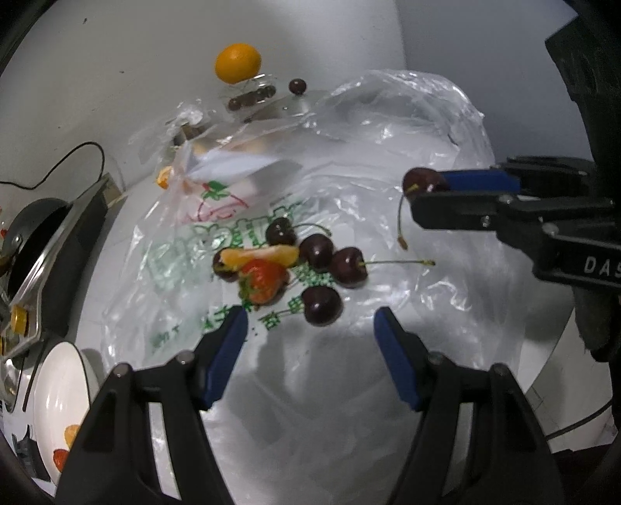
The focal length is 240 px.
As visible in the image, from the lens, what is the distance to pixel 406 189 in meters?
0.12

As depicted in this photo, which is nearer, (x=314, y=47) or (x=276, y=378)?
(x=276, y=378)

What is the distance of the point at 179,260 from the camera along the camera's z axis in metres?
0.19

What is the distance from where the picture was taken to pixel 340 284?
0.539ft

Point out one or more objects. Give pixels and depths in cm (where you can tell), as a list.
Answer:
- orange citrus segment (258, 256): 17.2 cm
- white round plate (58, 400)
- red strawberry (263, 281): 15.7 cm

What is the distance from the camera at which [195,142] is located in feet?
0.55

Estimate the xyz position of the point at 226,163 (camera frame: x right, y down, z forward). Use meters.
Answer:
(-0.069, -0.074, 0.183)

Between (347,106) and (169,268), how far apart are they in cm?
19.8

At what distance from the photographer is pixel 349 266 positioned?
157 millimetres

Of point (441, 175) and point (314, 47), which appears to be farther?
point (314, 47)

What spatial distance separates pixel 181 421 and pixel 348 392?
10.1cm

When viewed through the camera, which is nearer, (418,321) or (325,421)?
(325,421)

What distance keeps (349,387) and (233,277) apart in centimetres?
12.3

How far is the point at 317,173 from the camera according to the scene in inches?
8.19

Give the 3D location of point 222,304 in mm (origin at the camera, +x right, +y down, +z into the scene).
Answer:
(-69, 43, 181)

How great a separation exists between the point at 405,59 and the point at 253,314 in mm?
890

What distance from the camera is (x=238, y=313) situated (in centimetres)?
10.5

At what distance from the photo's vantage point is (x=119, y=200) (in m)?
0.45
